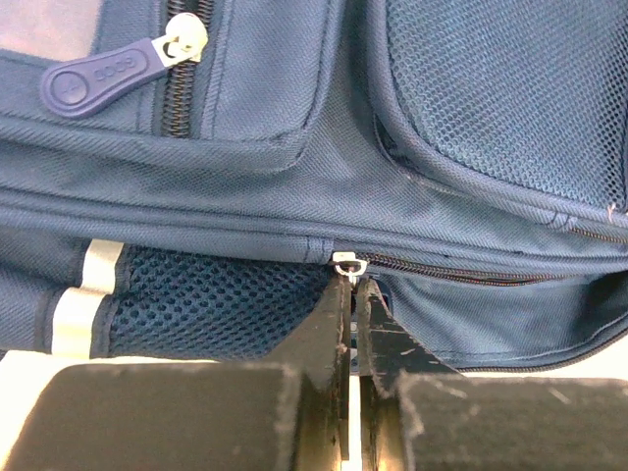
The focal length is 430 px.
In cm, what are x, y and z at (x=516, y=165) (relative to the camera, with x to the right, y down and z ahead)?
(6.6, -2.3, 13.2)

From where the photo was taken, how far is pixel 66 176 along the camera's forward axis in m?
0.120

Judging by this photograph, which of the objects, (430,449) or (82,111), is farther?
(82,111)

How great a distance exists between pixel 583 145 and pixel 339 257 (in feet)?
0.312

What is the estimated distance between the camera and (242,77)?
121 mm

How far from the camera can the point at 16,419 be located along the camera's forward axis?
19.2 cm

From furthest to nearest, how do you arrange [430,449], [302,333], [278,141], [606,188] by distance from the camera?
1. [606,188]
2. [278,141]
3. [302,333]
4. [430,449]

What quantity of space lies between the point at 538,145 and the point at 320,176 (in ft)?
0.243

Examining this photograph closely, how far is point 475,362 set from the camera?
6.71 inches

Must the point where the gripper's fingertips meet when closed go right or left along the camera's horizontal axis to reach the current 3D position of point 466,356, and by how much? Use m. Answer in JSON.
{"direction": "right", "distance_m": 0.048}

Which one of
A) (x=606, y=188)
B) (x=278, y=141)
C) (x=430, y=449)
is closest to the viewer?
(x=430, y=449)

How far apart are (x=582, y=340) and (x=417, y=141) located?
0.127 meters

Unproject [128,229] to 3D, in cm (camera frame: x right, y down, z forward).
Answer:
(-5.2, -0.2, 12.5)

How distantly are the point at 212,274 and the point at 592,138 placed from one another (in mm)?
140

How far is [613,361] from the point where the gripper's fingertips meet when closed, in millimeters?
227

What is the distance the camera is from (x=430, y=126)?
0.127 meters

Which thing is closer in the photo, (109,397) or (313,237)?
(109,397)

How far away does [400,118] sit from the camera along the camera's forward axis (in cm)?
12.5

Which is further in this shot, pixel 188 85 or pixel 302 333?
pixel 188 85

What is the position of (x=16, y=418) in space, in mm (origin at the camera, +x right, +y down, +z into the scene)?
(-127, 78, 192)

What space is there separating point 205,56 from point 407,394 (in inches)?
4.50

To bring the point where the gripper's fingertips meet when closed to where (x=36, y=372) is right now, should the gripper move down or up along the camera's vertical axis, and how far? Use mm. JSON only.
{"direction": "down", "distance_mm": 39}

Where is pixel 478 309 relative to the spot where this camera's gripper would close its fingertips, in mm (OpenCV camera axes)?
(51, 10, 14)

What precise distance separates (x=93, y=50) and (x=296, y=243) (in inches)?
3.03

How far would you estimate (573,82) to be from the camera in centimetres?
14.1

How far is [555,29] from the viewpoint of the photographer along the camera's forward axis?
0.462 ft

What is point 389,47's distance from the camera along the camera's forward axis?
0.415 ft
